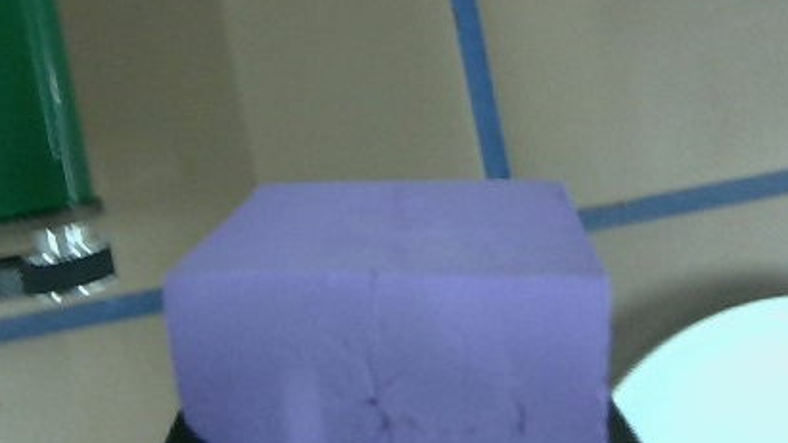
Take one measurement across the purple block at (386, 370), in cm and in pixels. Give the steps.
Physical size: about 6.1 cm
Endpoints: (177, 370), (606, 370)
Size in pixels = 606 - 177 = 429 px
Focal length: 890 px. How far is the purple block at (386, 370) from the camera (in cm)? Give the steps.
Distance from the camera = focal length * physical size / size in pixels = 890 * 6.1 / 429 = 12.7 cm
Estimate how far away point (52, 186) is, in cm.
27.7
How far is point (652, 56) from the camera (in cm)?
35.1
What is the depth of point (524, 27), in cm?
35.0
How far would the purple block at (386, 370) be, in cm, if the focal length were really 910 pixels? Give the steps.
Distance from the camera = focal length * physical size / size in pixels = 910 * 6.1 / 429 = 12.9 cm
